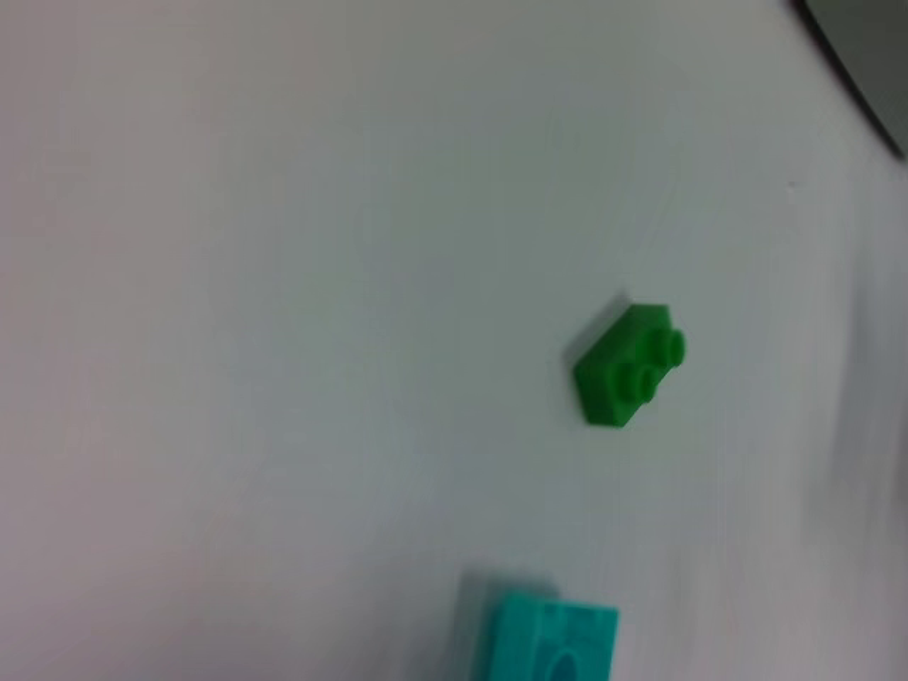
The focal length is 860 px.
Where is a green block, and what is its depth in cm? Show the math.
Location: (619, 375)
Opposite edges: (600, 338), (655, 391)
Size in the image = √((655 - 600)² + (391 - 338)²) = 76 px
True size ≈ 1.8 cm
Distance from the camera = focal length · true size / size in the image = 860 · 1.8 / 76 = 20.4 cm
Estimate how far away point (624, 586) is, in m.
0.22
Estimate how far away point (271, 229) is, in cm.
12.9
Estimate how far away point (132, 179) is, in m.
0.11
